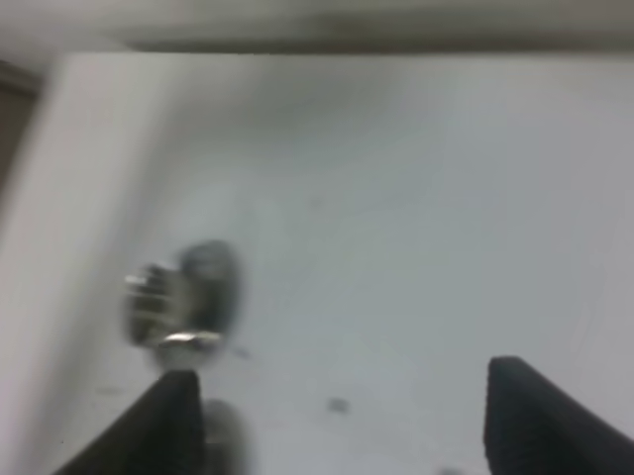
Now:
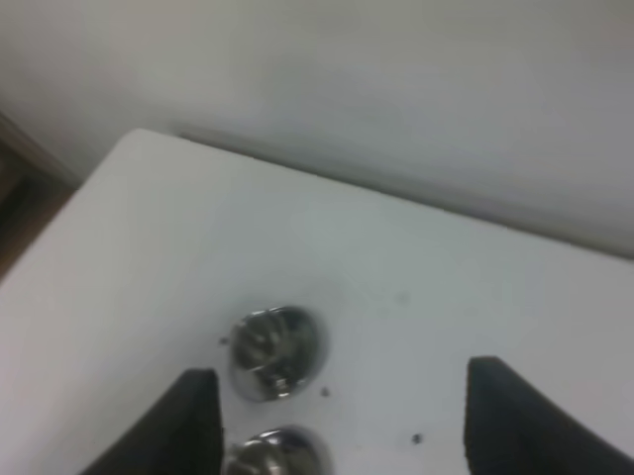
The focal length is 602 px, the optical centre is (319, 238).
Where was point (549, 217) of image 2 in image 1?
[488, 16]
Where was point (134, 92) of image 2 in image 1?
[0, 8]
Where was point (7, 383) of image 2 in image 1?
out of view
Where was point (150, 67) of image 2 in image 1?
out of view
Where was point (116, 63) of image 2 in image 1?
out of view
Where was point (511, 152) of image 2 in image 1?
out of view
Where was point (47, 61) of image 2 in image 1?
out of view
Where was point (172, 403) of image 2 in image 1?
on the gripper
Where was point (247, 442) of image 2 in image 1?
hidden
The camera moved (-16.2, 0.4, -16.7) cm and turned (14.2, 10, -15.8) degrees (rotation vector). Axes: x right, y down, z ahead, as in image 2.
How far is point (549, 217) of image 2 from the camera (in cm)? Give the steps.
Same point in image 1: (488, 16)
Lens distortion: small
Corrected for the turn = (488, 16) rotated by (-14.2, -10, 15.8) degrees = (404, 213)
Parallax in x = 404 - 549 = -145 px
Pixels from centre = 404 - 319 = 85 px
Depth = (focal length · move right - pixels from centre · move ahead) / parallax = (602 · (-16.2) - 85 · (-16.7)) / (-145) = (-9752.4 - (-1419.5)) / (-145) = -8332.9 / (-145) = 57.5 cm
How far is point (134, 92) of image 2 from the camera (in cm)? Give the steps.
Same point in image 1: (0, 8)
Lens distortion: small
Corrected for the turn = (0, 8) rotated by (-14.2, -10, 15.8) degrees = (-55, 59)
Parallax in x = -55 - 134 = -189 px
Pixels from centre = -55 - 319 = -374 px
Depth = (focal length · move right - pixels from centre · move ahead) / parallax = (602 · (-16.2) - (-374) · (-16.7)) / (-189) = (-9752.4 - 6245.8) / (-189) = -15998.2 / (-189) = 84.6 cm
